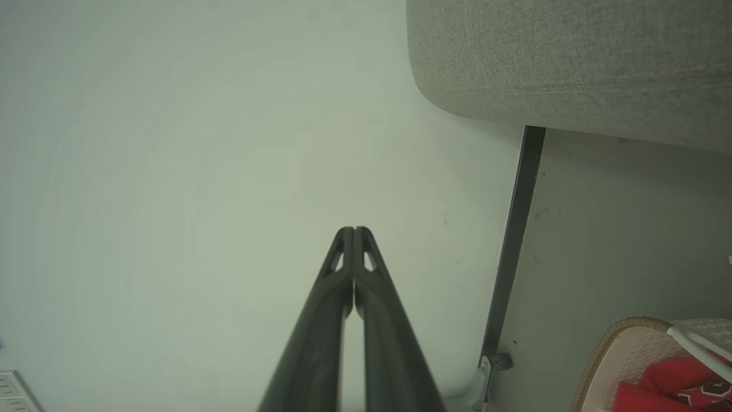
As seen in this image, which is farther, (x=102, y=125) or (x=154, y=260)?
(x=154, y=260)

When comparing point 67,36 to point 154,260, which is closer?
point 67,36

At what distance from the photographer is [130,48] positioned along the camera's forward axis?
420 millimetres

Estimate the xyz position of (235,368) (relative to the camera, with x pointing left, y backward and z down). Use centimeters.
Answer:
(35.1, -73.4, 36.4)

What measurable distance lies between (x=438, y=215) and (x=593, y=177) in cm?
29.8

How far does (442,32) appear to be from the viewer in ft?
0.946

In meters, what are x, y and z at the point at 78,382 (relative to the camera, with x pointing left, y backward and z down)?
(0.722, -0.657, 0.378)

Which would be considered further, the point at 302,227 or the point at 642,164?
the point at 302,227

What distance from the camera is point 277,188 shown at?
0.567 meters

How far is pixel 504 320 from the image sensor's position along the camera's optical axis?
828mm

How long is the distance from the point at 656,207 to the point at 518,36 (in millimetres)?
422

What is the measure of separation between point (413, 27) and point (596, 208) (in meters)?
0.454

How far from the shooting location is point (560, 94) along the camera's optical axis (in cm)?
18.4

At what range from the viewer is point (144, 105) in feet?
1.501

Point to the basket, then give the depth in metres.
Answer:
(623,355), 0.368 metres

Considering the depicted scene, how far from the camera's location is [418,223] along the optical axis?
65.9 centimetres

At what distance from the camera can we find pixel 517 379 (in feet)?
2.587

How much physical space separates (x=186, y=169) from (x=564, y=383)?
899 millimetres
